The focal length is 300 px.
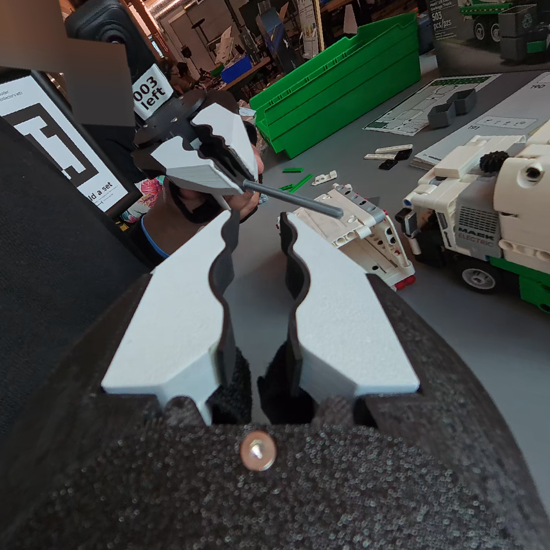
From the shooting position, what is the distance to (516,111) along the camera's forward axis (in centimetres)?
30.7

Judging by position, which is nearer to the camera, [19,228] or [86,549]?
[86,549]

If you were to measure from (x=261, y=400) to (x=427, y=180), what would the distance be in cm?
19.3

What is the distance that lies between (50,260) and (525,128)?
45.1cm

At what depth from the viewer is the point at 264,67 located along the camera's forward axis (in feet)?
8.77

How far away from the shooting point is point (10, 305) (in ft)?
0.66

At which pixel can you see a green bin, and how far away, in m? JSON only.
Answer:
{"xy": [338, 105], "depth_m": 0.492}

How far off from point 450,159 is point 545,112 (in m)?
0.20

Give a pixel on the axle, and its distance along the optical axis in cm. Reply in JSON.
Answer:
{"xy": [292, 199], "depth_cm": 14.9}

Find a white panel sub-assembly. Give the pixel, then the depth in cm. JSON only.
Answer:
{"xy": [350, 228], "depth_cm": 21.4}

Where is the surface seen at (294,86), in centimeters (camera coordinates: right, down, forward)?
(4.2, -42.4, 62.8)

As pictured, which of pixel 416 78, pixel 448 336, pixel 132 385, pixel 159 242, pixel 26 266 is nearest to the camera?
pixel 132 385

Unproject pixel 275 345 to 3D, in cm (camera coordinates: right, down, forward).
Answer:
(0.0, 5.8, 26.2)

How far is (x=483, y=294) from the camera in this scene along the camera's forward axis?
20.5 cm

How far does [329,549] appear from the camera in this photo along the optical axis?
1.74 inches

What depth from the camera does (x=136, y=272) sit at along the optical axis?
0.34 m

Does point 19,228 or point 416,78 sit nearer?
point 19,228

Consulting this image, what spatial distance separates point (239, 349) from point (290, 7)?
19.539 feet

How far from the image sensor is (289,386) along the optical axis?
0.22 m

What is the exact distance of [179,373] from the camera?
0.07 m
